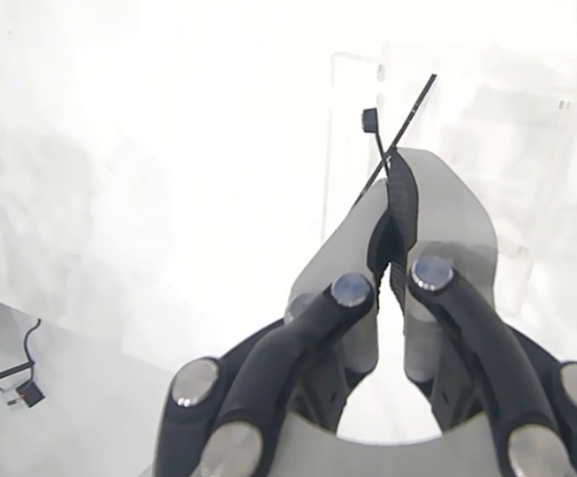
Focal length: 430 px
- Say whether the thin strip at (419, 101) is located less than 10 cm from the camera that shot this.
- No
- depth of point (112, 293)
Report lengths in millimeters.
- 393 mm
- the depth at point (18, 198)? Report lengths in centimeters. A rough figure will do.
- 41 cm
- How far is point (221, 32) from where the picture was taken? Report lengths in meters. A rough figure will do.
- 0.22 m
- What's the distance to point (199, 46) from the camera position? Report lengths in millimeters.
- 231 mm
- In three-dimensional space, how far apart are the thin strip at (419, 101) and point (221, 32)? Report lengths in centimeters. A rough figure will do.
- 12 cm
